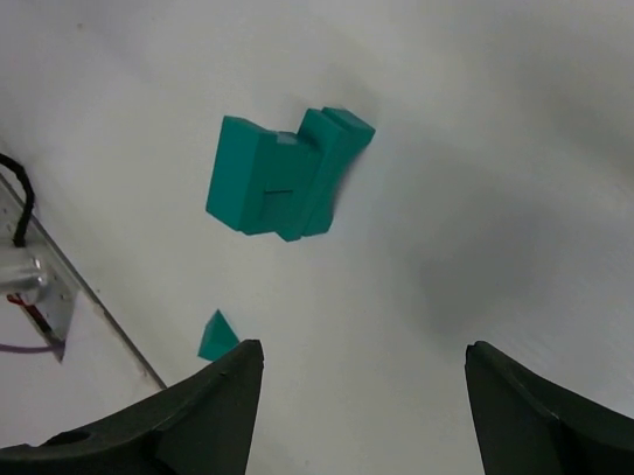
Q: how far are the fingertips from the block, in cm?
25.4 cm
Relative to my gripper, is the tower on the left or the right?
left
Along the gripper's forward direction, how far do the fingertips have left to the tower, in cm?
11.3 cm
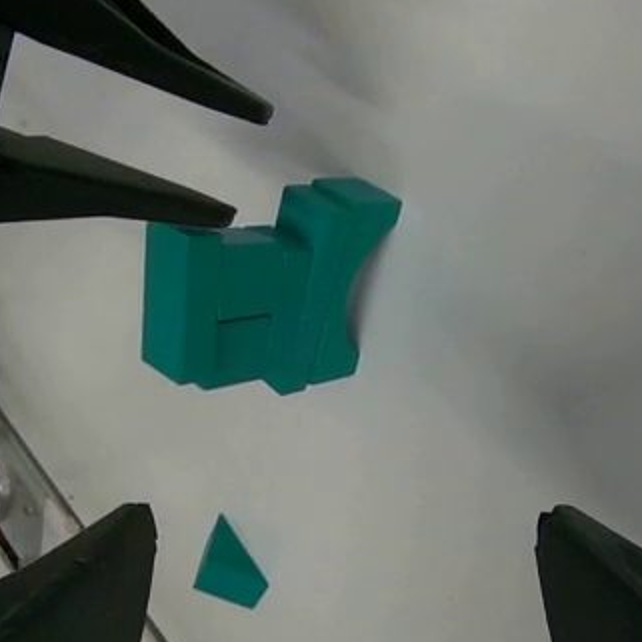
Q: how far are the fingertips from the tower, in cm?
13.4 cm
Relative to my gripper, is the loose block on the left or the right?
left
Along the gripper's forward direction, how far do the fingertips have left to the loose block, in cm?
11.9 cm
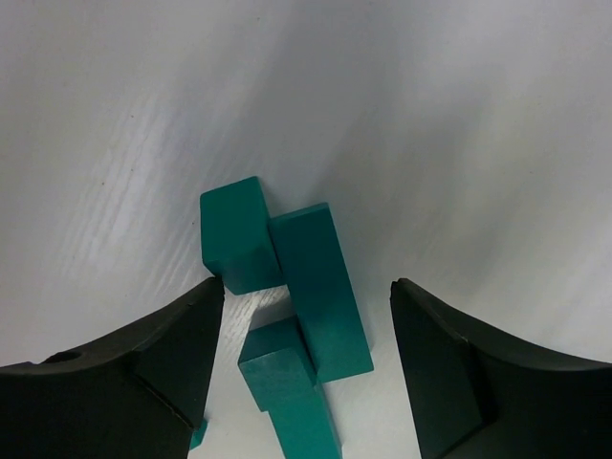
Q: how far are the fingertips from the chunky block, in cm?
3.4 cm
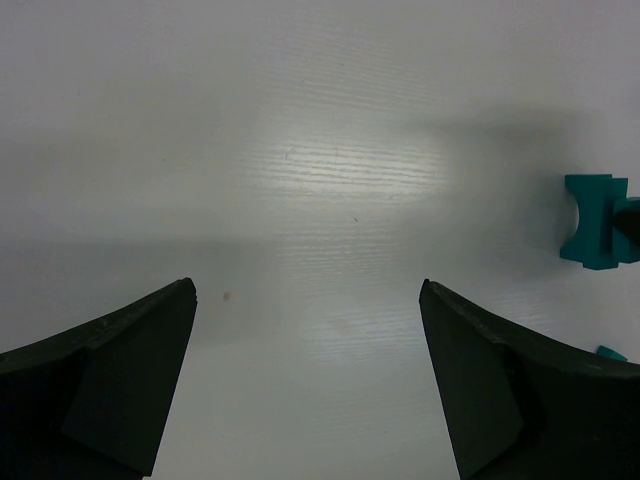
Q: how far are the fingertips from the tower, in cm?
28.9 cm
